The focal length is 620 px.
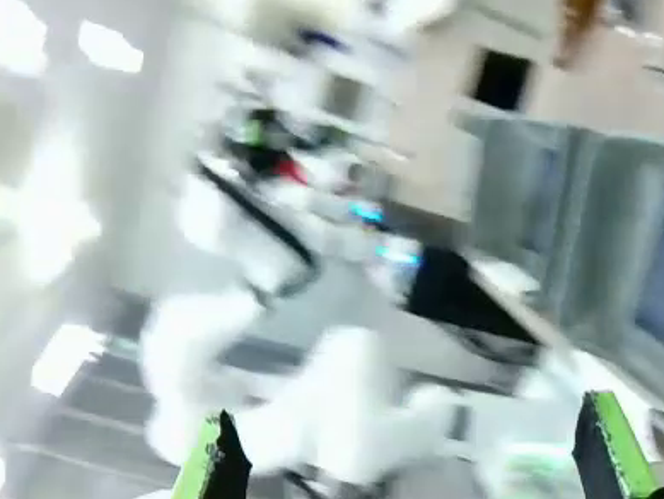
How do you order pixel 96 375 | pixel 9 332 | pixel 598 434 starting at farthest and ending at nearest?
pixel 96 375, pixel 9 332, pixel 598 434

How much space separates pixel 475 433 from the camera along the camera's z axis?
93.4 cm

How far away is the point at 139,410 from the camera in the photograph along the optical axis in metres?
4.623

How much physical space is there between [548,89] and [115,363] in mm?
4846

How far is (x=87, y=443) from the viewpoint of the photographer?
13.591 feet

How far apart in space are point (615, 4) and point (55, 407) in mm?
4681

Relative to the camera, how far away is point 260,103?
0.787 meters

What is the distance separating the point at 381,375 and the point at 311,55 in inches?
202.92

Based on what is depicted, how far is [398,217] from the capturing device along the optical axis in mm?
2265

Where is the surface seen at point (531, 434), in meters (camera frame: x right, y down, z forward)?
(0.317, 0.298, 0.929)

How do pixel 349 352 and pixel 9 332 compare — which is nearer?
pixel 349 352

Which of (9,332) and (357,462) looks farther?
(9,332)

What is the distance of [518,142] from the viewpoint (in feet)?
2.974

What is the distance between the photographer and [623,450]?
112mm

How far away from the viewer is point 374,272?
2.175m

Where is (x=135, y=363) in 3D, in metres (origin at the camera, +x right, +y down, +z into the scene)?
(-1.720, 0.971, 5.167)

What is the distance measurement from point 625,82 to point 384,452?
65.4 centimetres

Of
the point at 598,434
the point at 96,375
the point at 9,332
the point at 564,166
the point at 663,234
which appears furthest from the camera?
the point at 96,375

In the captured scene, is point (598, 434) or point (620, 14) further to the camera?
point (620, 14)

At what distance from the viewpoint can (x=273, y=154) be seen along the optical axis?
30.98 inches

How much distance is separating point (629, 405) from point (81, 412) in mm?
4639

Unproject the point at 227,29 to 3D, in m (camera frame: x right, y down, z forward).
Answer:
(-1.036, -2.123, 5.731)

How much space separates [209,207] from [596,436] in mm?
781
